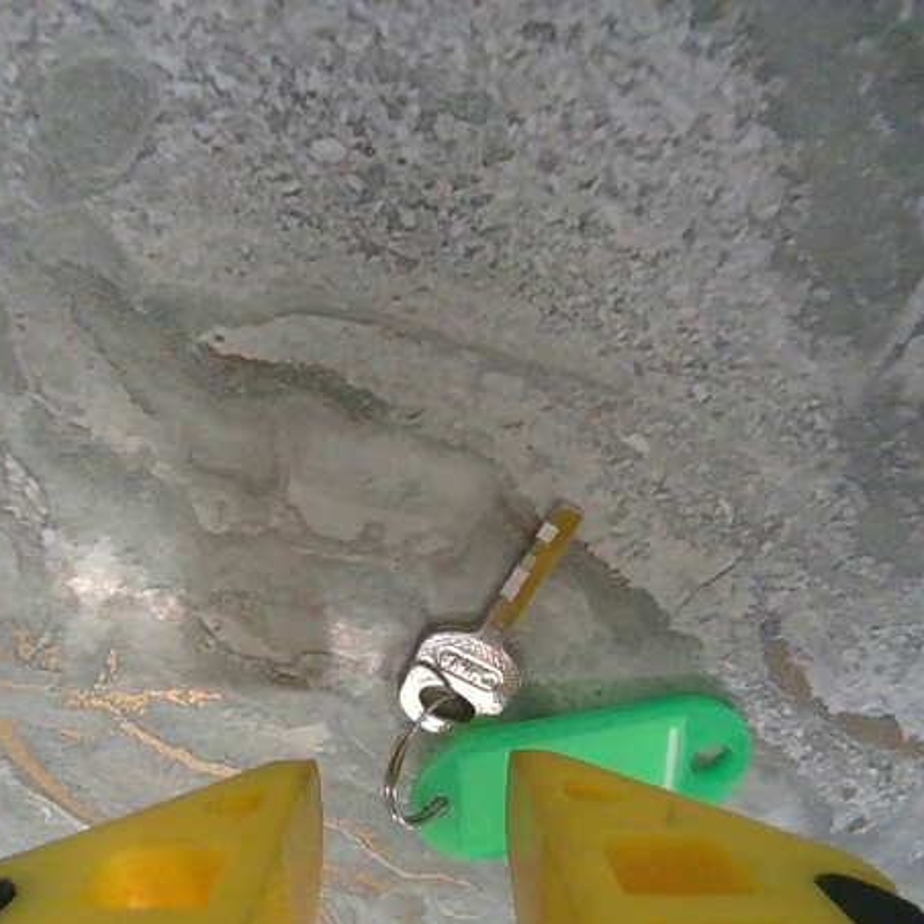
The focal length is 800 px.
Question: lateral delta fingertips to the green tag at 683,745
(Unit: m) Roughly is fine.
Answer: right 0.04 m

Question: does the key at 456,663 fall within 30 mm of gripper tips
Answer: yes

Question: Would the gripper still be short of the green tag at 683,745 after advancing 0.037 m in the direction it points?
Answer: no

